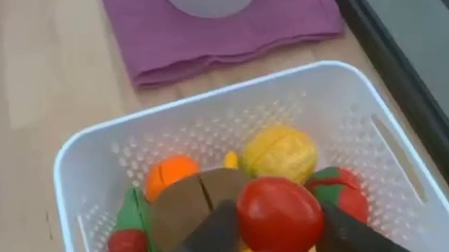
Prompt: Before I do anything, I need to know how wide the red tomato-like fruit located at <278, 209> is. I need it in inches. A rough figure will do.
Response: Just about 1 in.

